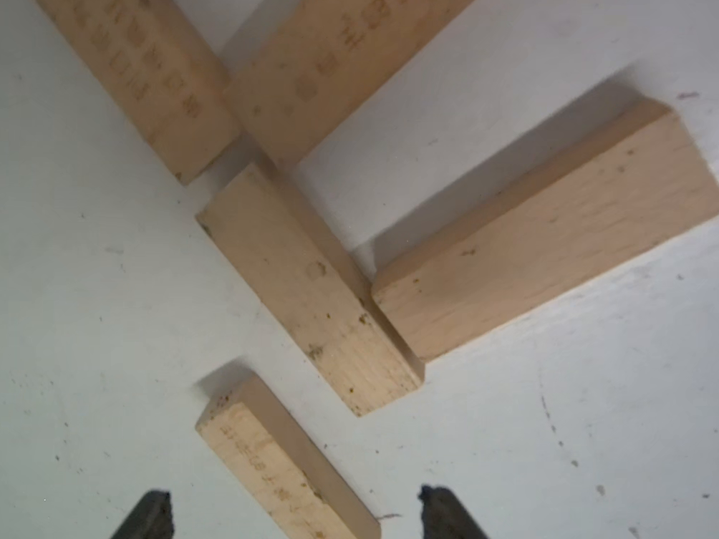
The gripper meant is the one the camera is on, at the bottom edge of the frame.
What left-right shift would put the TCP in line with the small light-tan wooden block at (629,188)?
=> For the small light-tan wooden block at (629,188): 0.07 m right.
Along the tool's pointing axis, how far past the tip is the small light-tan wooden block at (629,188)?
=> 0.03 m.
